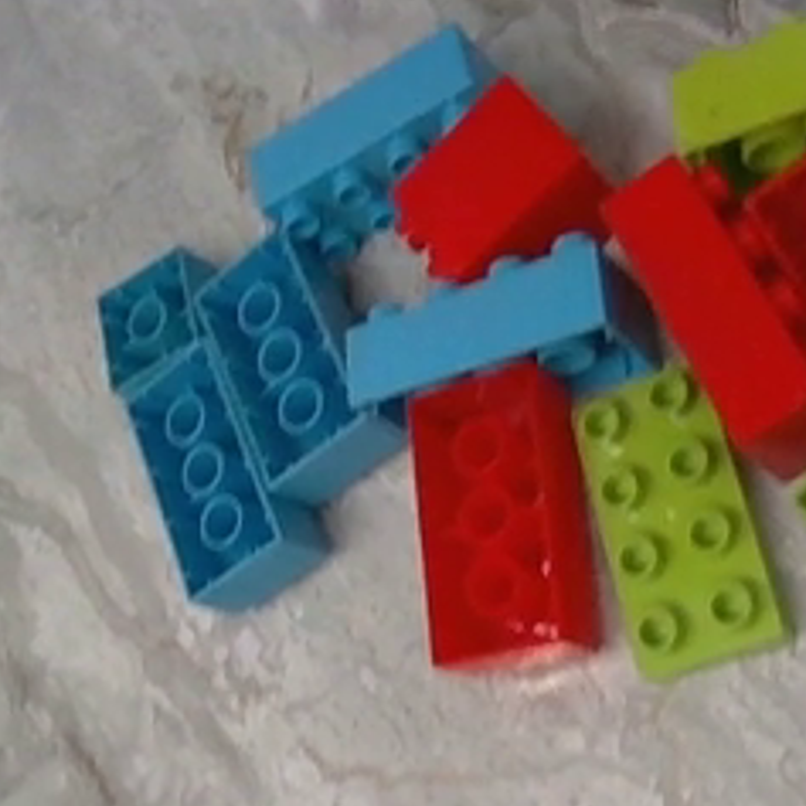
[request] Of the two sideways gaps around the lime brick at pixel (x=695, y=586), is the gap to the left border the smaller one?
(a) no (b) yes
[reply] a
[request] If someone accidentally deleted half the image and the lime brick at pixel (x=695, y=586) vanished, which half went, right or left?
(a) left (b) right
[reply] b
